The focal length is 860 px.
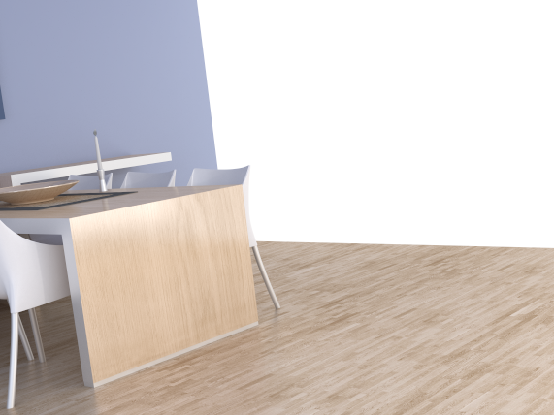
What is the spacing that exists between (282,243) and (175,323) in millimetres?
2992

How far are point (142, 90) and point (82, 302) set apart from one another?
3.46 m

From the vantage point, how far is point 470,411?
2.84 metres

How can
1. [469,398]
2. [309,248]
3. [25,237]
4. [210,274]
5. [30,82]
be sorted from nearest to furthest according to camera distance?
[469,398] < [210,274] < [25,237] < [30,82] < [309,248]

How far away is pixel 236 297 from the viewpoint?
4.26m

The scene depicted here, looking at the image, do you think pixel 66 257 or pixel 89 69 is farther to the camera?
pixel 89 69

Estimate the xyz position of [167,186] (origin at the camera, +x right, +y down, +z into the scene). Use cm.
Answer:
(-62, -12, 494)

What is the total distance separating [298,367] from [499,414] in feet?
3.33

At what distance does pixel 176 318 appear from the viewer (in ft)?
13.1

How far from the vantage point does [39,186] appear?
4.87 meters

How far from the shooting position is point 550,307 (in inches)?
158

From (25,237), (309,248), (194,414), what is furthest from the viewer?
(309,248)

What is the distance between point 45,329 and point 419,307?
2085 mm

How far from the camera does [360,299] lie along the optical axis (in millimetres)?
4662

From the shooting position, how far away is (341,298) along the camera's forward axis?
15.6 feet

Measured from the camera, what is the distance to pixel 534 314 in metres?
3.92

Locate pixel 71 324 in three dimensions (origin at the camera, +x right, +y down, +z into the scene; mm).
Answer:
(-1147, 656, 4915)

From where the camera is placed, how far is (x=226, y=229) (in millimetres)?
4219

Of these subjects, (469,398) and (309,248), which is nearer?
(469,398)

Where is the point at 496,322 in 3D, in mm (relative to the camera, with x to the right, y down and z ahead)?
(1002, 526, 3869)

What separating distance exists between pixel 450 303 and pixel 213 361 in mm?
1272

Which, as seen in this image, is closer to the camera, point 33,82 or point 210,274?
point 210,274

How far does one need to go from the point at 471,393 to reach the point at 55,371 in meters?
1.94
